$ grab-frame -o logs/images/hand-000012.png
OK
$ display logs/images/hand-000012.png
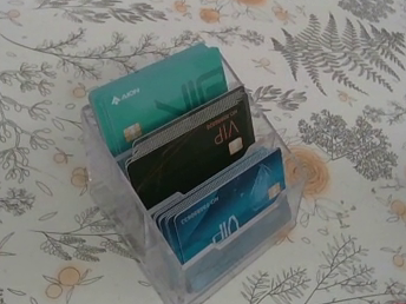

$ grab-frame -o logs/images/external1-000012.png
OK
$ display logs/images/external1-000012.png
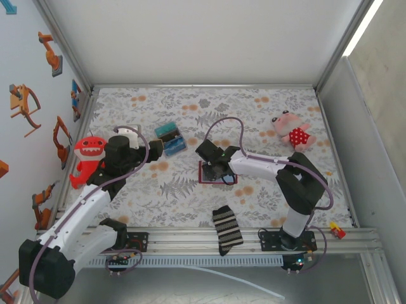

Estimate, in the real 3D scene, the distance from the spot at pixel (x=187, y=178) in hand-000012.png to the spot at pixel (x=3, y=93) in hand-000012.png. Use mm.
147 millimetres
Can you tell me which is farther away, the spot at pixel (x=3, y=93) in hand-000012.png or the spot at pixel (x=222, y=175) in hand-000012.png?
the spot at pixel (x=3, y=93) in hand-000012.png
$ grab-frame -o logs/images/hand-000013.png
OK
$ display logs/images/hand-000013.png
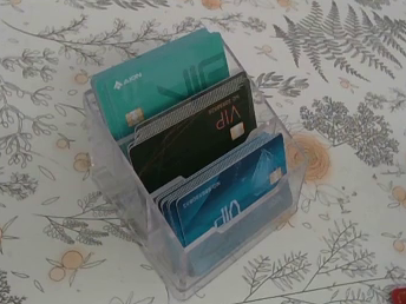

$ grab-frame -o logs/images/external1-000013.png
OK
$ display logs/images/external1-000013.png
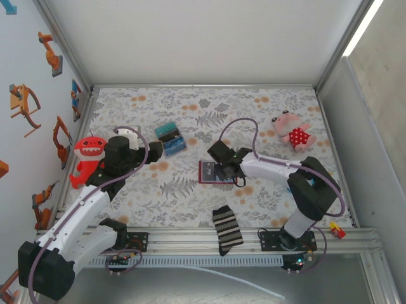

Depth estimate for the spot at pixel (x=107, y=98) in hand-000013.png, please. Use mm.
252 millimetres
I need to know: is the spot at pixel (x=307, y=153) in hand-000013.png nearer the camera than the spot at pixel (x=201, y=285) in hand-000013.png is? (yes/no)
no
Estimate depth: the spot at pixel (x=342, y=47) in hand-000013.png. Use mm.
424 millimetres
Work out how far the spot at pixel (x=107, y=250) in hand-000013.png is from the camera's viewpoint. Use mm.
280 millimetres
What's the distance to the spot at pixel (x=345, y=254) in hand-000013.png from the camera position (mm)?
323 millimetres
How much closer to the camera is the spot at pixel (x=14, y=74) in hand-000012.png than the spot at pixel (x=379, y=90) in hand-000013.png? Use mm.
86 millimetres
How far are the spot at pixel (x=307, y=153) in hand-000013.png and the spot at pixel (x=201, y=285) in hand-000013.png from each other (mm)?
133 millimetres
